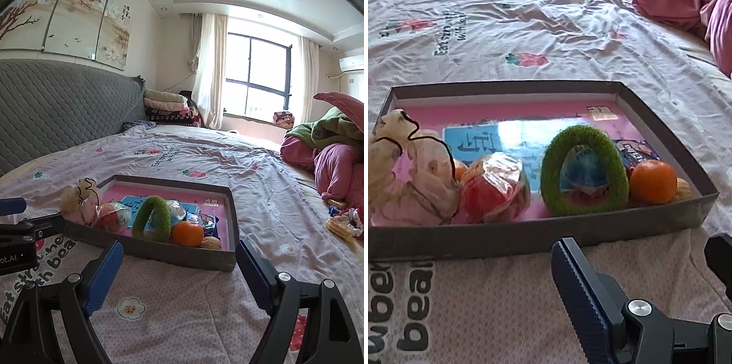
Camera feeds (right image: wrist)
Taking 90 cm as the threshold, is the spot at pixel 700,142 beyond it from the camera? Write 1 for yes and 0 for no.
0

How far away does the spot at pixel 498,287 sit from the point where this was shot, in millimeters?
Measured from the camera, the spot at pixel 498,287 is 214 mm away.

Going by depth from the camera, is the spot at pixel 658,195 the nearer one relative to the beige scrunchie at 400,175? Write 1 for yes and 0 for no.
0

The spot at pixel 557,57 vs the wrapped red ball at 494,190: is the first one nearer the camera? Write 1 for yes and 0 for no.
0

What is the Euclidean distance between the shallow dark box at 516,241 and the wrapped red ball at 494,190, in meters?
The shallow dark box at 516,241 and the wrapped red ball at 494,190 are 0.044 m apart.

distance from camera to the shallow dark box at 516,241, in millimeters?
In camera coordinates, the shallow dark box at 516,241 has a depth of 227 mm.

